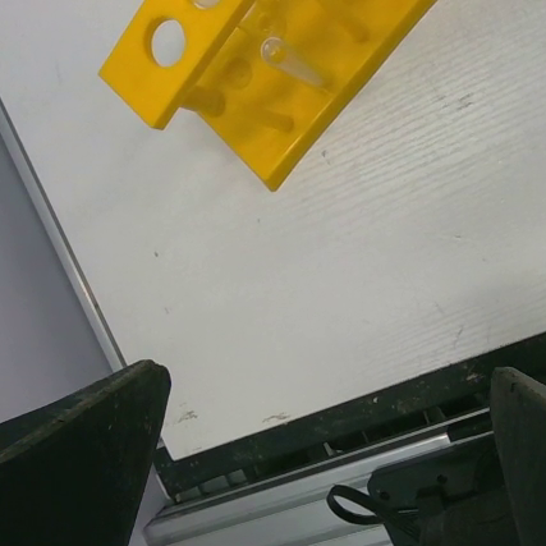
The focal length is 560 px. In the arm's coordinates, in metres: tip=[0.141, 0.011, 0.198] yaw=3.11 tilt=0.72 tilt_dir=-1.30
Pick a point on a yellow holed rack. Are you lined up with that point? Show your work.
Yellow holed rack: pixel (281, 58)
Where the gripper would land, going straight down: (423, 276)
Error right in the image ≈ -0.055 m
Error up in the image ≈ 0.108 m
Image right, in the arm's axes = (cos(yaw), sin(yaw)) = (cos(3.11), sin(3.11)) = (-1.000, 0.032)
Image up, in the arm's axes = (-sin(yaw), cos(yaw)) = (-0.032, -1.000)
Move = error right × image right + error up × image up = -0.055 × (-1.000, 0.032) + 0.108 × (-0.032, -1.000) = (0.052, -0.110) m
Goal = tip + move = (0.141, 0.011) + (0.052, -0.110) = (0.193, -0.099) m
Length of the move = √(0.052² + (-0.110)²) = 0.122 m
Lined up (within 0.02 m)? 0.122 ≥ 0.02, so no
